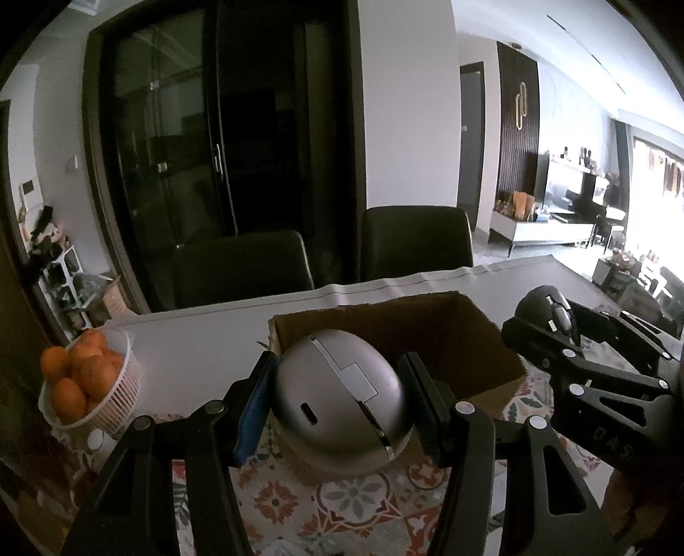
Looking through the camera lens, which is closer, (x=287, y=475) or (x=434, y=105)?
(x=287, y=475)

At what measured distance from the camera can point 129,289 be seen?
1280mm

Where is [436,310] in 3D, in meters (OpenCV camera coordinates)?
(0.120, 0.024, 0.307)

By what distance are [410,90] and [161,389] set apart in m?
1.55

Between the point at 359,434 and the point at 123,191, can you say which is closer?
the point at 359,434

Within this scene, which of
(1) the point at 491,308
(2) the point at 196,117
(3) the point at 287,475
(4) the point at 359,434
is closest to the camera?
(4) the point at 359,434

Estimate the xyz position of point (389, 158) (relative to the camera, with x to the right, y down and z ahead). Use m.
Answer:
(0.262, -0.695, 1.235)

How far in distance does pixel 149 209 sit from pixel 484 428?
1685mm

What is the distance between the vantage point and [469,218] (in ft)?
9.44

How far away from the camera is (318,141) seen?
1.31 meters

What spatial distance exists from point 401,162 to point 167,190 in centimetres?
130.2

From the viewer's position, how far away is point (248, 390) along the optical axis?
8.5cm

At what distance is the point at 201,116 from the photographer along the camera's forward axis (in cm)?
100.1

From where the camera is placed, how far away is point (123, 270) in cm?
121.3

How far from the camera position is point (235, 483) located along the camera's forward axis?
243 mm

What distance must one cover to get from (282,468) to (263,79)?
1.57 metres

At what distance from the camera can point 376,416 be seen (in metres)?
0.08

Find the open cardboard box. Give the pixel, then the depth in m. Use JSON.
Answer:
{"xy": [470, 342], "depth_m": 0.291}

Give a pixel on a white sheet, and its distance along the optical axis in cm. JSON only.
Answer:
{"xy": [192, 342], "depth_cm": 45.9}
